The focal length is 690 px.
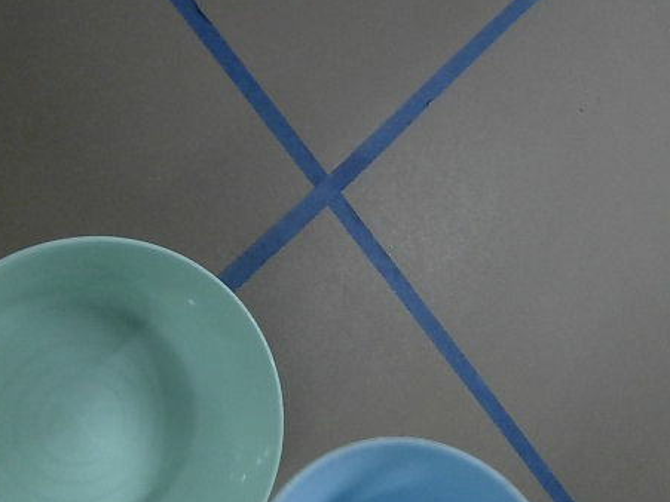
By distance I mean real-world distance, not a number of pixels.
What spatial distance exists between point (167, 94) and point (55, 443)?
0.145 metres

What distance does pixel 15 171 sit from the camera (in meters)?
0.254

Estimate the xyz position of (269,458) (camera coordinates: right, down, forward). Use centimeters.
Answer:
(-2.3, 7.3, 23.8)

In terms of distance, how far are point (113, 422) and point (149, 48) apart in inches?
6.01

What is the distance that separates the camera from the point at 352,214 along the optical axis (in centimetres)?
32.7

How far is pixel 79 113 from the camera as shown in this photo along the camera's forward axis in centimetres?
27.0

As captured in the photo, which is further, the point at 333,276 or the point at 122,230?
the point at 333,276

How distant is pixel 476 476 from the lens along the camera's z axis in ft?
0.531

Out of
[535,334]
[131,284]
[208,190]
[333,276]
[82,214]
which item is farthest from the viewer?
[535,334]

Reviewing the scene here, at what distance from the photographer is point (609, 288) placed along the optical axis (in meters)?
0.413

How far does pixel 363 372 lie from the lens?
315 millimetres

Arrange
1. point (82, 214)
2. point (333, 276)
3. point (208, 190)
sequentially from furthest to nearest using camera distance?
point (333, 276)
point (208, 190)
point (82, 214)

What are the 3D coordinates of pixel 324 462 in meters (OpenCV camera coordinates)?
(-0.002, 0.047, 0.150)

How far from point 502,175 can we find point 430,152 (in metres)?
0.051

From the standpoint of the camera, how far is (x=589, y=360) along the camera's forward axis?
39.3cm

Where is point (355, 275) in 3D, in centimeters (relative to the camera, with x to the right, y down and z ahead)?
(1.0, 1.2, 32.2)

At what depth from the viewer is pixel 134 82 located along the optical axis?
283mm

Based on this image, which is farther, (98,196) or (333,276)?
(333,276)

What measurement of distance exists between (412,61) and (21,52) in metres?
0.189

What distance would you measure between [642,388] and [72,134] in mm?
349

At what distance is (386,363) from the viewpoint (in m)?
0.323

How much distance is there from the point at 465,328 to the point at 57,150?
8.23 inches

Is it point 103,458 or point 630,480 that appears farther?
point 630,480
